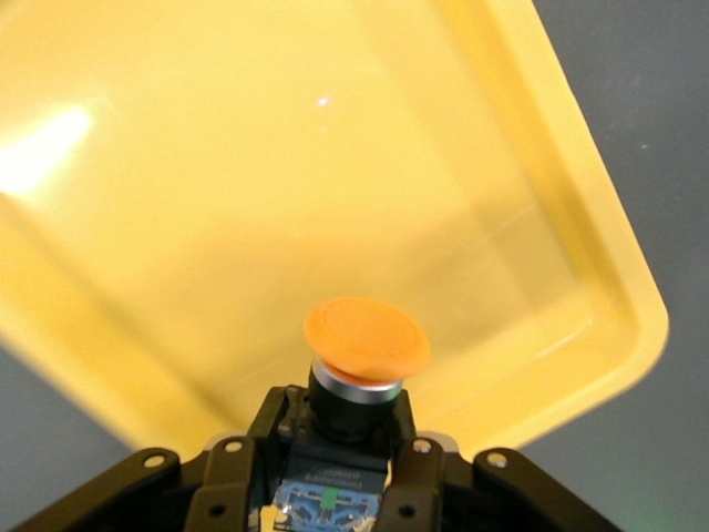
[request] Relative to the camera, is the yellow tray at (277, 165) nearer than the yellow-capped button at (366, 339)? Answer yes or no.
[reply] No.
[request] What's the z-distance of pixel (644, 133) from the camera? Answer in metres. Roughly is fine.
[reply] From the lens, pixel (644, 133) is about 0.21 m away.
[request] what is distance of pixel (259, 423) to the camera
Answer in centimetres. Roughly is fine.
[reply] Along the camera's viewing axis, pixel (259, 423) is 13 cm out.
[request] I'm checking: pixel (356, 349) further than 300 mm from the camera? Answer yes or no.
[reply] No.
